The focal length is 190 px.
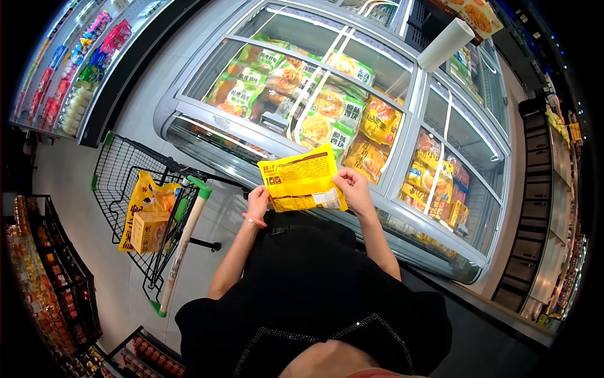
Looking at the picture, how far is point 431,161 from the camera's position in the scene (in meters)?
0.842

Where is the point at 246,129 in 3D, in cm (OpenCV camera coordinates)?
(-15.2, -17.3, 53.6)

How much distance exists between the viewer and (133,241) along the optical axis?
48.9 centimetres

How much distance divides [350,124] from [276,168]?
1.571 ft

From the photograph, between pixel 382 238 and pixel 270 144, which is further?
pixel 270 144

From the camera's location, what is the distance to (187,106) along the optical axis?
1.695 feet

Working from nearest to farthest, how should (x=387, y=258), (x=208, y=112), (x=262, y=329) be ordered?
(x=262, y=329), (x=387, y=258), (x=208, y=112)

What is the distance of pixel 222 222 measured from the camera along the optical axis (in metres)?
1.382

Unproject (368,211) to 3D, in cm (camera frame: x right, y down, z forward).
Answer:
(14.5, 4.6, 38.1)

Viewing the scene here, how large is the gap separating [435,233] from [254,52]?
3.736 feet

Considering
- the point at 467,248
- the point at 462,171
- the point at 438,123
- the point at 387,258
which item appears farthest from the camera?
the point at 462,171

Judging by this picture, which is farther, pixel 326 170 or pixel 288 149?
pixel 288 149

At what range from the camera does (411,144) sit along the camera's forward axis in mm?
562

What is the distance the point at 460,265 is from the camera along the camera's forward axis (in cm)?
80.8

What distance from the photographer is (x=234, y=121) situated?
0.530 metres

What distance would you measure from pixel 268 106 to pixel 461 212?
1312mm

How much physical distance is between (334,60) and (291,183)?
60.0cm

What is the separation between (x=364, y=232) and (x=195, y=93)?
0.902 m

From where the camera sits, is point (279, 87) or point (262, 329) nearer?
point (262, 329)

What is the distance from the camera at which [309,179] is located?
0.435 metres

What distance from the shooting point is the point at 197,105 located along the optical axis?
52.0 cm

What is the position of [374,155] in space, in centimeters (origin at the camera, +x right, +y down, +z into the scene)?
(40.9, -17.8, 97.8)

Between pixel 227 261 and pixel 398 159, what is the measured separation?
0.570 m
